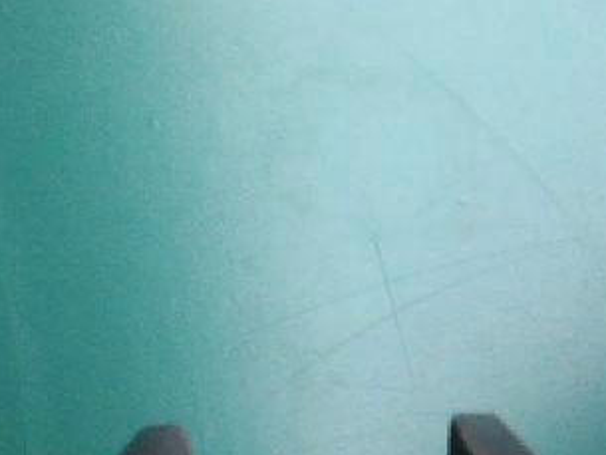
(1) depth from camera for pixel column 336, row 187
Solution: 42.8 centimeters
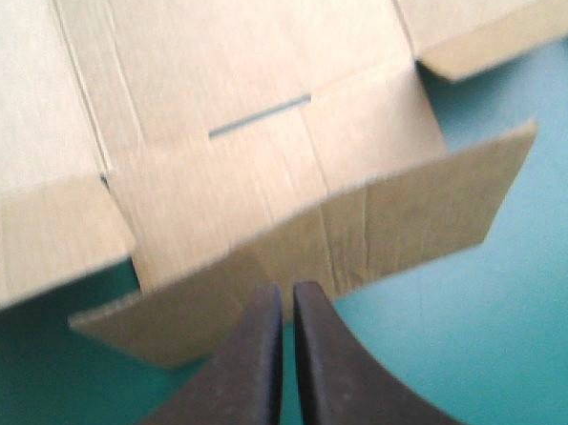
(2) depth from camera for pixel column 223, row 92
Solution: 25.9 centimeters
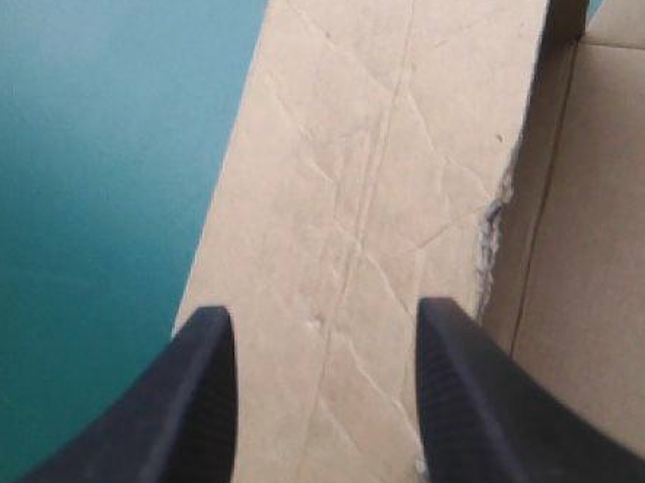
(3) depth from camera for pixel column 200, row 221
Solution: 43.4 centimeters
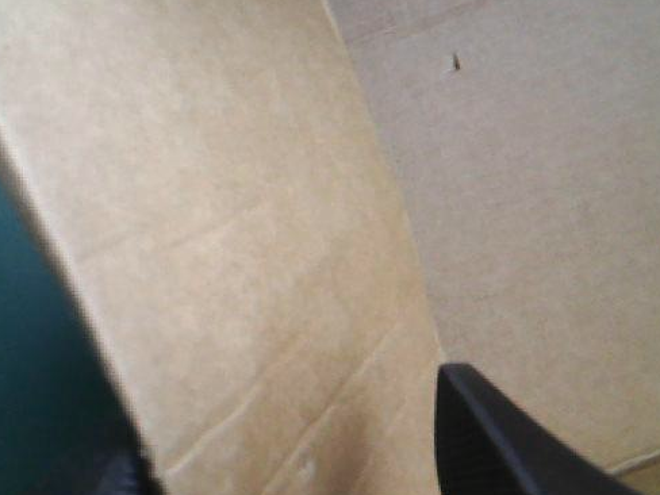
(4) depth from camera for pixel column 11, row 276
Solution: 21.7 centimeters
